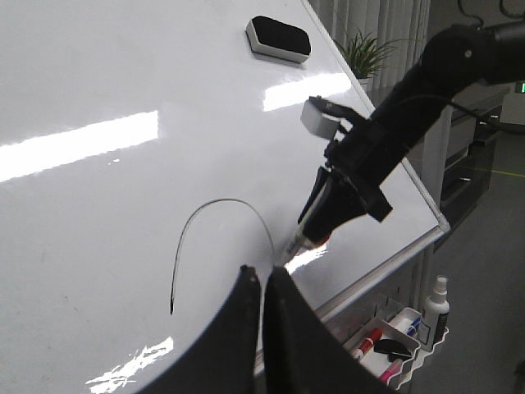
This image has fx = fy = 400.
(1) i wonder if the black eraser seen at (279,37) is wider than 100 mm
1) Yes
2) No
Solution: 2) No
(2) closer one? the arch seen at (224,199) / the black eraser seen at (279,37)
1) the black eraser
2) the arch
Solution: 2) the arch
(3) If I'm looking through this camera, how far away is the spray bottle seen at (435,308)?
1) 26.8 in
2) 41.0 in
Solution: 1) 26.8 in
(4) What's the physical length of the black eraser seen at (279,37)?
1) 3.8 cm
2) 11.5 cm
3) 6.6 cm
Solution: 2) 11.5 cm
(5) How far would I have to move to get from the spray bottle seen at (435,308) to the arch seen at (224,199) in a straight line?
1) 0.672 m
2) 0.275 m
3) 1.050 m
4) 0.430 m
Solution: 4) 0.430 m
